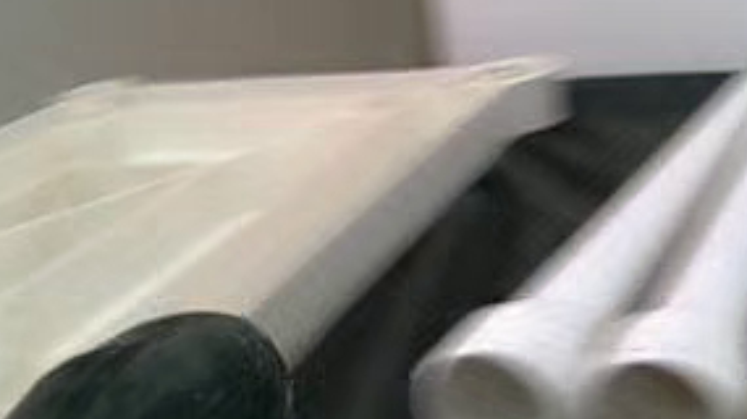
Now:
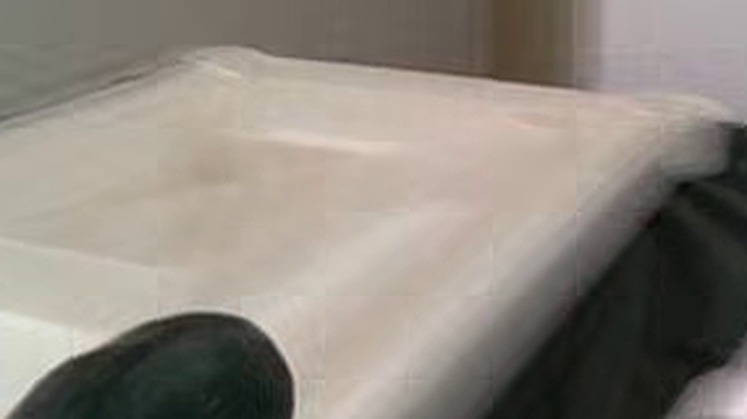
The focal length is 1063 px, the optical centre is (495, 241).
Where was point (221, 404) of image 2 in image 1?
on the gripper
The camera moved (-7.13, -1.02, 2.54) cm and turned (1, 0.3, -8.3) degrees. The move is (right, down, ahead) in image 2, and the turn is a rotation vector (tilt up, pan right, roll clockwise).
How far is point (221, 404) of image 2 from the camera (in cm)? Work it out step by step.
In image 1: it moves with the camera, so can't triangulate
Depth by eye: about 8.4 cm
